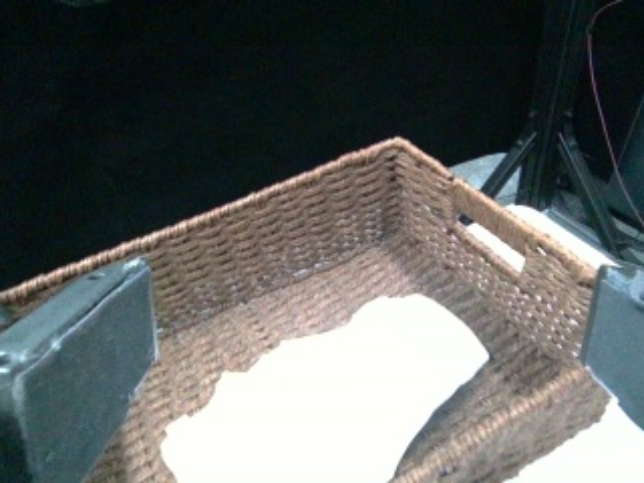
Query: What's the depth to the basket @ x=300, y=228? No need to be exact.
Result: About 43 cm.
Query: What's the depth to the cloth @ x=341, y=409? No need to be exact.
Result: Close to 35 cm.
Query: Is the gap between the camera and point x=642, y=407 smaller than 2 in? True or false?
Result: false
